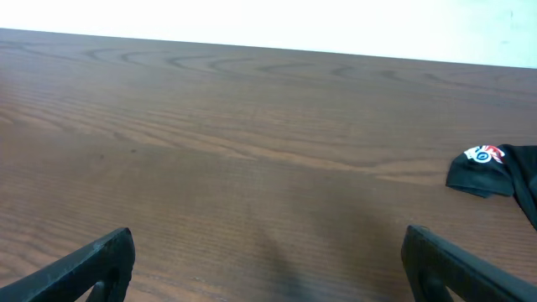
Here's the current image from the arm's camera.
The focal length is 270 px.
[request] Left of the end effector or right of it, where's the black fabric located at column 491, row 170?
[reply] Right, judging by the image.
[request] What is the projected distance from the fingertips to the black fabric located at column 491, row 170 along the approach direction? Roughly is fine.
[reply] Something like 19 centimeters.
